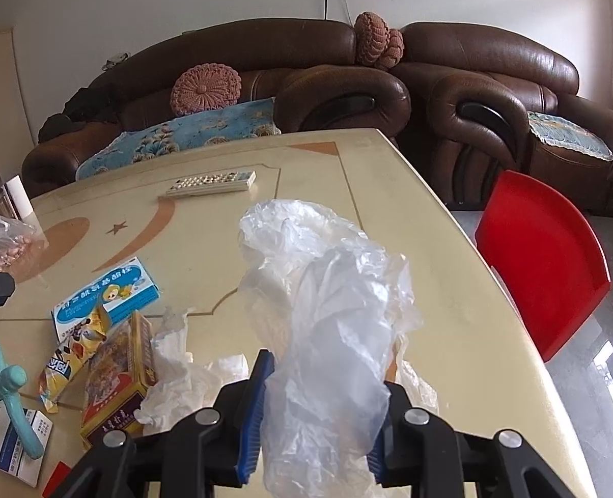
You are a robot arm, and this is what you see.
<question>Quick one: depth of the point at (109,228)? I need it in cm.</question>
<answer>Approx. 42.5 centimeters</answer>
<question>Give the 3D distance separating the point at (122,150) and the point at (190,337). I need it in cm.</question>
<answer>Approx. 125.7 centimeters</answer>
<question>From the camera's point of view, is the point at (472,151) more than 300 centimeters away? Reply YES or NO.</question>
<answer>NO</answer>
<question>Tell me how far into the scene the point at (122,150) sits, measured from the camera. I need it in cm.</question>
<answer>Approx. 114.3 centimeters</answer>
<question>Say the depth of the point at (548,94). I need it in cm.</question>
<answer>Approx. 133.2 centimeters</answer>
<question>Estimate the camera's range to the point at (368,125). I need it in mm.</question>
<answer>Approx. 1052 millimeters</answer>
